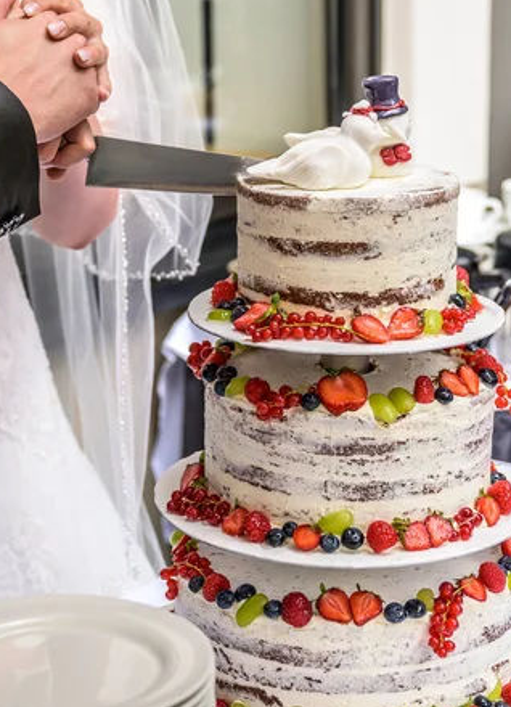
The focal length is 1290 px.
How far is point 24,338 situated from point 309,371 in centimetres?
94

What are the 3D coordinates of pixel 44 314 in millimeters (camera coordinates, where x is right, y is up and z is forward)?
(-437, 81, 2659)

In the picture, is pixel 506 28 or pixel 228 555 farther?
pixel 506 28

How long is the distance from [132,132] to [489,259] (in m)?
1.50

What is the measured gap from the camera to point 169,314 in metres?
4.92

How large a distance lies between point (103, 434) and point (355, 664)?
54.8 inches

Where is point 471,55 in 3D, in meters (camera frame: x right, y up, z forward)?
(0.93, 1.28, 5.56)

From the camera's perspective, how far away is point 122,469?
2501 millimetres

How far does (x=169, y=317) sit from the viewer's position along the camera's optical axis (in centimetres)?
493

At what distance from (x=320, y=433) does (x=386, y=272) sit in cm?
17

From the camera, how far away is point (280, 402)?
1275 millimetres

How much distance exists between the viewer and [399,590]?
4.28ft

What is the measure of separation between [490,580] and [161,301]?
136 inches

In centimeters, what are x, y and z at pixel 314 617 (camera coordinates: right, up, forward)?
(6, -27, 130)

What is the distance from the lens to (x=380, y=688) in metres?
1.31

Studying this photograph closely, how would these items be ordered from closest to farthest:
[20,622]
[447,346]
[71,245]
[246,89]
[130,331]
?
[20,622] → [447,346] → [71,245] → [130,331] → [246,89]

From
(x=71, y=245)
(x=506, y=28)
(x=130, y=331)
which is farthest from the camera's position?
(x=506, y=28)

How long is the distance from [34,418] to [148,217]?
530 mm

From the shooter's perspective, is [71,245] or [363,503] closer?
[363,503]

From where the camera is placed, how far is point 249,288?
135 centimetres

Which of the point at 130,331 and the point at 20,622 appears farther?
the point at 130,331

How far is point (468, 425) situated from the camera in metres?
1.32

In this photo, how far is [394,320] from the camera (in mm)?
1261
